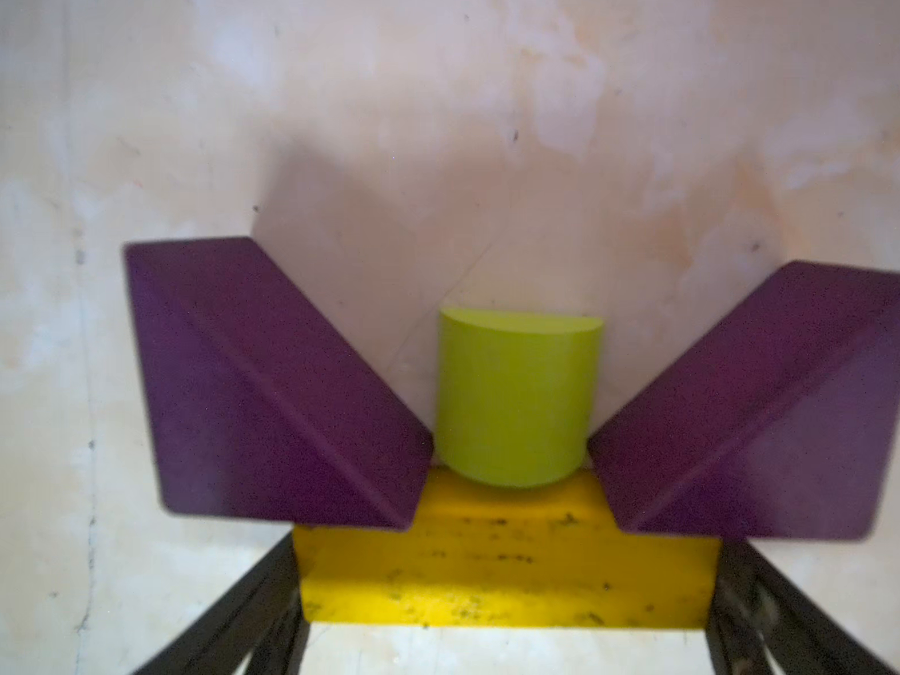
As the image shows it, is the purple block seen at (x=748, y=447) left or right of the yellow block seen at (x=500, y=556)? -> Right
Which way along the image's horizontal axis does the lime cylinder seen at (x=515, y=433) need to go to meet the purple block seen at (x=748, y=447)? Reply with left or right. -> Right
Taking the purple block seen at (x=748, y=447) as the starting point, is the yellow block seen at (x=500, y=556) up or down in the frame? -> Down
Up or down in the image: which way must the lime cylinder move to reach the yellow block seen at (x=500, y=556)? -> Down
